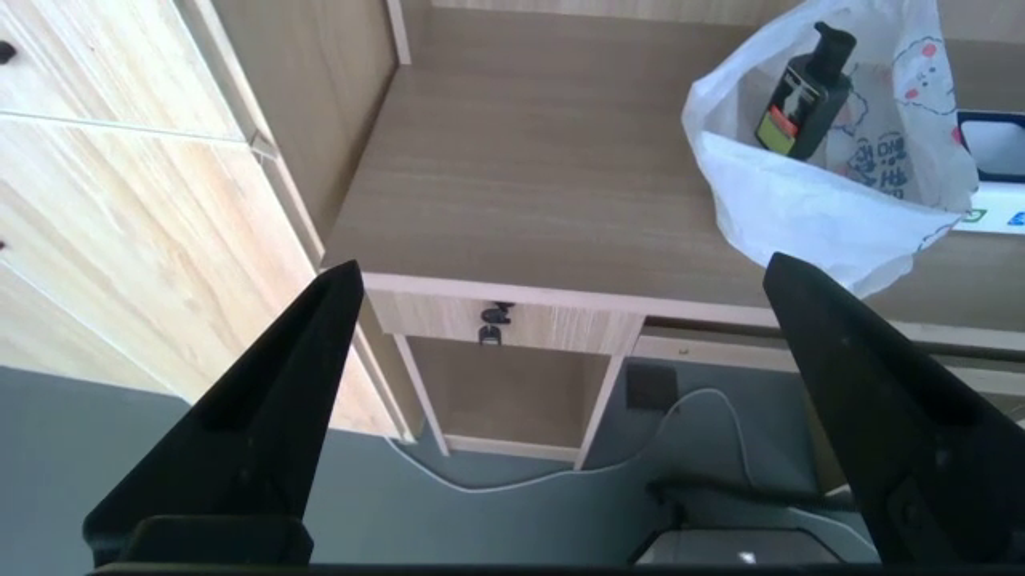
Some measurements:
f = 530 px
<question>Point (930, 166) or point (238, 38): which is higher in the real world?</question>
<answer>point (238, 38)</answer>
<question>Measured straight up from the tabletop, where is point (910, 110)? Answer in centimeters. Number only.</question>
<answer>8.4</answer>
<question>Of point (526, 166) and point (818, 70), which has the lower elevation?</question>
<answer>point (526, 166)</answer>
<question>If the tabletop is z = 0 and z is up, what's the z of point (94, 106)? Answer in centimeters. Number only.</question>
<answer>12.9</answer>
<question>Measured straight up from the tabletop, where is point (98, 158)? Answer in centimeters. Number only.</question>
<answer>6.8</answer>
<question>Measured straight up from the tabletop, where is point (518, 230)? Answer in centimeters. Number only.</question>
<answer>0.0</answer>
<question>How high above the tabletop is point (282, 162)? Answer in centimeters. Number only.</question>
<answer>7.4</answer>
